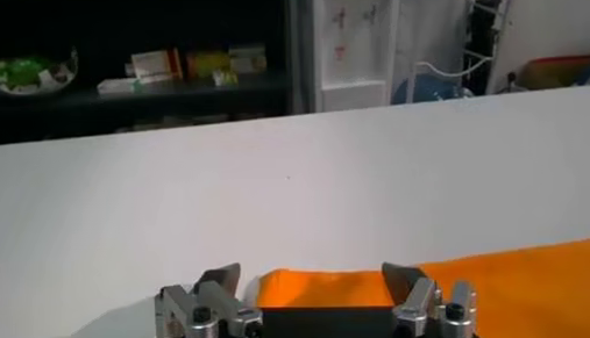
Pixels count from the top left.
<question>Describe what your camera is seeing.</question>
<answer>My two-fingered metal gripper is over a white surface with orange fabric on it, and behind that is a dark shelf holding small boxes.</answer>
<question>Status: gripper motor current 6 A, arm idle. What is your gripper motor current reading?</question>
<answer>6 A</answer>
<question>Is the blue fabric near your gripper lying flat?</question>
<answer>The fabric is orange, not blue.</answer>
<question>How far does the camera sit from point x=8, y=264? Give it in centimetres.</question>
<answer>Around 26.8 centimetres</answer>
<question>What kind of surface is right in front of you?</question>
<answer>It is a plain white tabletop.</answer>
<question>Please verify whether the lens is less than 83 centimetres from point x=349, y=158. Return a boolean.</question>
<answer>True</answer>
